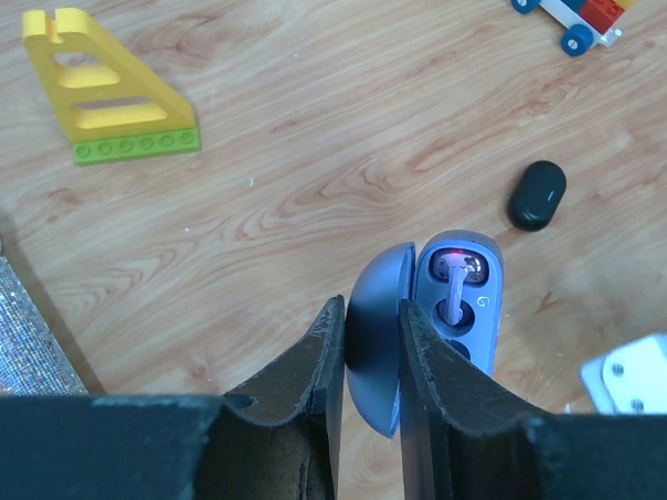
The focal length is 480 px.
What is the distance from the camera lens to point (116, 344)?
37.3 cm

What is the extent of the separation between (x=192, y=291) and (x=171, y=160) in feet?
0.37

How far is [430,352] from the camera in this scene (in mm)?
98

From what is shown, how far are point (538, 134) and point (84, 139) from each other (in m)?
0.38

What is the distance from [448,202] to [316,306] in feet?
0.47

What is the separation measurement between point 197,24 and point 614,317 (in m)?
0.45

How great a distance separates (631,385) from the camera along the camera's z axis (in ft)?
0.78

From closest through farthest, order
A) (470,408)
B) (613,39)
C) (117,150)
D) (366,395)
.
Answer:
(470,408) → (366,395) → (117,150) → (613,39)

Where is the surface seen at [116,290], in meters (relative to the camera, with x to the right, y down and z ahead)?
(-0.165, 0.032, 0.382)

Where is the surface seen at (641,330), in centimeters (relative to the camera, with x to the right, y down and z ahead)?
(26.4, 6.9, 38.5)

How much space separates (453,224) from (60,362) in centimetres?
31.2

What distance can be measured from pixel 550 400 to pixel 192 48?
427 mm

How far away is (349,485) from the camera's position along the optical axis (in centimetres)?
35.4

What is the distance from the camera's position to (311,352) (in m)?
0.10

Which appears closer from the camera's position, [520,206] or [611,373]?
[611,373]

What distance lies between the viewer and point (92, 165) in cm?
40.3

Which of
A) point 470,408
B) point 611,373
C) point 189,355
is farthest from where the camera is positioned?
point 189,355

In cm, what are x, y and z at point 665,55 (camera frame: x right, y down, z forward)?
(33.4, -19.6, 44.9)

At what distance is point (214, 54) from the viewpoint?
431 millimetres

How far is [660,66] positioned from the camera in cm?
44.5

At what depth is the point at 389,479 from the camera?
14.01 inches

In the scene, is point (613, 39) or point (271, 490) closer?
point (271, 490)
